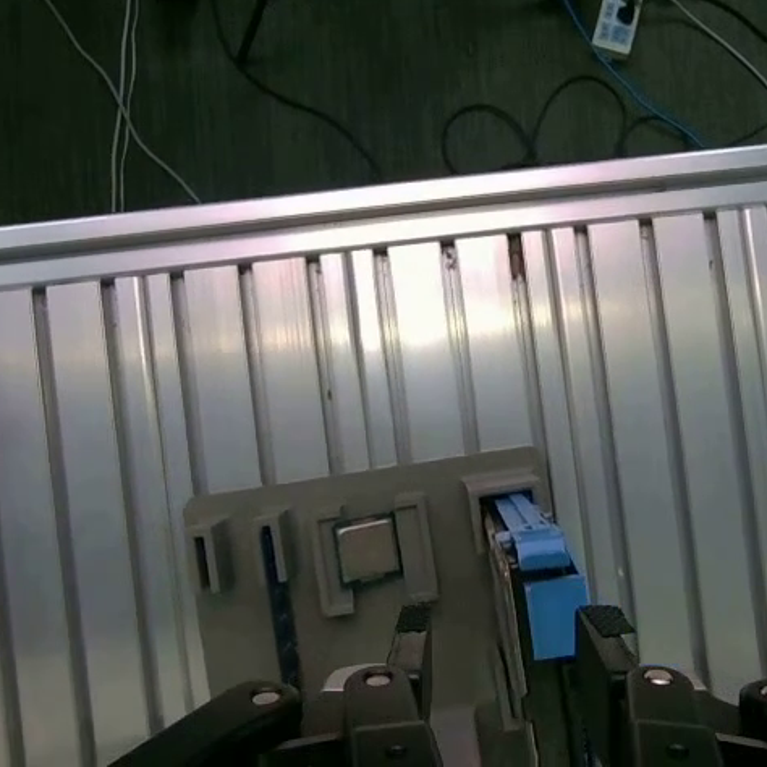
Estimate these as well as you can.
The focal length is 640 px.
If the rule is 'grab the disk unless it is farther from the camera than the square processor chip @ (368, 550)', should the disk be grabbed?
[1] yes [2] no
1
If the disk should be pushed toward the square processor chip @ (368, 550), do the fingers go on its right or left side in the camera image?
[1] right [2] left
1
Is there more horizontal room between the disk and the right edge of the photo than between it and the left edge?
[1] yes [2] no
2
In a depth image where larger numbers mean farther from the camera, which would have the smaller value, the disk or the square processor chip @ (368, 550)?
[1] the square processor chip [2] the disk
2
